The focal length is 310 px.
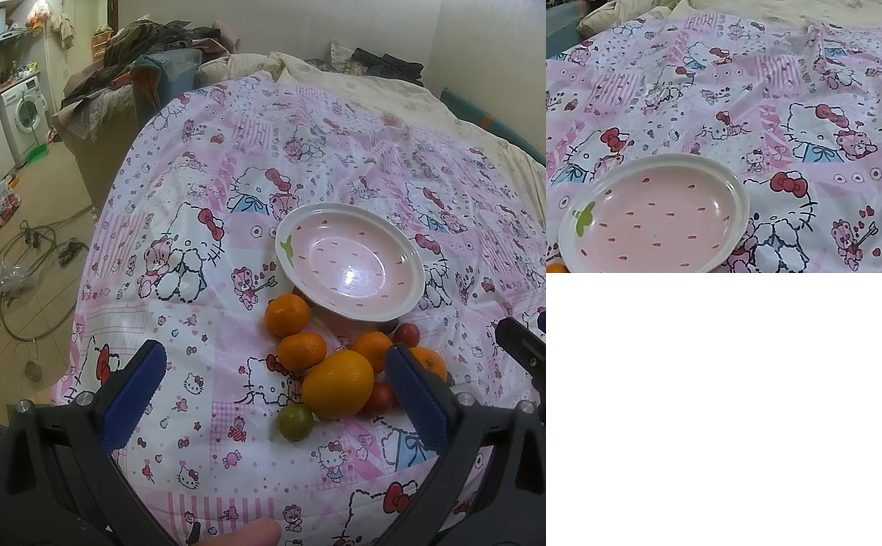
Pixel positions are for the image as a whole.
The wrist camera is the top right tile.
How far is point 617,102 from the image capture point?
560mm

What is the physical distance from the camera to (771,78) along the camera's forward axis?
0.547 metres

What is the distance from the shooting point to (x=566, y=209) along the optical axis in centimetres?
31.7

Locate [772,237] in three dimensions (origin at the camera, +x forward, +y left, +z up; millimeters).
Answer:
(277, -54, -92)

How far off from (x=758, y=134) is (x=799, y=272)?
21.9 centimetres

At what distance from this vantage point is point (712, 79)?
0.586 metres

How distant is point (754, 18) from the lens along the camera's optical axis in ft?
2.880

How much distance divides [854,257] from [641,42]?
684mm

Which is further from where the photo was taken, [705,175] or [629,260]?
[705,175]

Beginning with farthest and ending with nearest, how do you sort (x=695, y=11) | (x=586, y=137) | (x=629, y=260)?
1. (x=695, y=11)
2. (x=586, y=137)
3. (x=629, y=260)

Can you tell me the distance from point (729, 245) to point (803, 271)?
69 mm

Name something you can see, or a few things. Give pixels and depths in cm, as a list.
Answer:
- bedspread (868, 170): 32.8 cm

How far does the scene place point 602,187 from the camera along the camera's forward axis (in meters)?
0.357

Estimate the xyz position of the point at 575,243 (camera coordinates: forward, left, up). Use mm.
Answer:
(283, 141, -104)

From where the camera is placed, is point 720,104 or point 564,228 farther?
point 720,104

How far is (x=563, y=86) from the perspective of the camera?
574 millimetres

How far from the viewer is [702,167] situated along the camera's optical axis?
0.368 meters

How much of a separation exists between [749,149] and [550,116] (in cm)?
36.1
